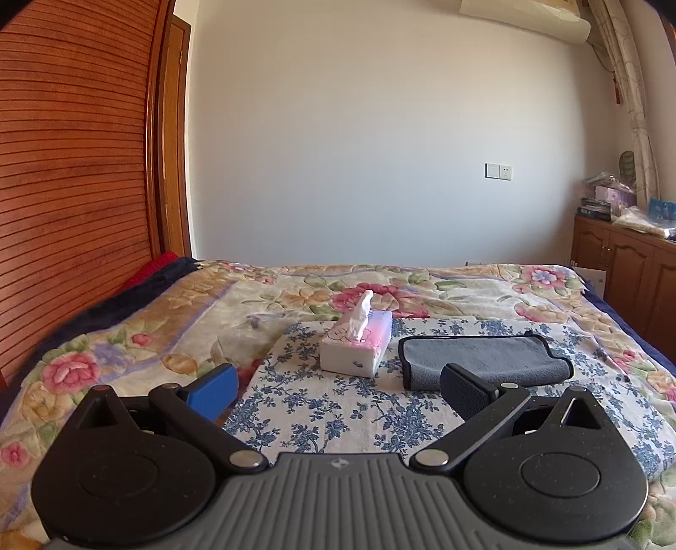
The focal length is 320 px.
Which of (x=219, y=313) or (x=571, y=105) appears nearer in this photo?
(x=219, y=313)

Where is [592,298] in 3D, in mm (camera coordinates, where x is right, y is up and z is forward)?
(835, -17, 802)

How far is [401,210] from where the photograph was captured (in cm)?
172.1

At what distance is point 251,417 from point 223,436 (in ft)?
1.155

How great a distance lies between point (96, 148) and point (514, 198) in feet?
6.444

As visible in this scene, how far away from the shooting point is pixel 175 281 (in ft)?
2.685

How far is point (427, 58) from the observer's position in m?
1.391

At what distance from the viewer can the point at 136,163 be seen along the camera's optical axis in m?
0.745

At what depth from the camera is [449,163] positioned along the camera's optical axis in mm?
1595

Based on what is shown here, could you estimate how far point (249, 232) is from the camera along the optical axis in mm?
1874

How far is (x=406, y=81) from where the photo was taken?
1.462m

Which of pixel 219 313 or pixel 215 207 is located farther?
pixel 215 207

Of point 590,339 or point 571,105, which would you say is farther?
point 571,105

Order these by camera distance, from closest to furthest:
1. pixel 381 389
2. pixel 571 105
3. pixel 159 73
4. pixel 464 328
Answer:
pixel 381 389 → pixel 464 328 → pixel 159 73 → pixel 571 105

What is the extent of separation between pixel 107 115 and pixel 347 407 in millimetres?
923

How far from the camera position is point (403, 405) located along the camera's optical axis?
1.331 feet

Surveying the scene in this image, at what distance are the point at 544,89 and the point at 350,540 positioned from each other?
2209 millimetres

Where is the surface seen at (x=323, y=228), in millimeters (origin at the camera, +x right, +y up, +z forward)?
(-105, 378, 1813)

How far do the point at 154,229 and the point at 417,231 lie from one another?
1.369m

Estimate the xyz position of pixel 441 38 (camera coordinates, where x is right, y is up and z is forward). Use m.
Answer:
(0.590, 1.499, 1.328)

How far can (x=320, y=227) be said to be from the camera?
1.812 meters

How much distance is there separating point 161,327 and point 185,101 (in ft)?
5.658

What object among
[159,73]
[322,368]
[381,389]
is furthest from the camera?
[159,73]
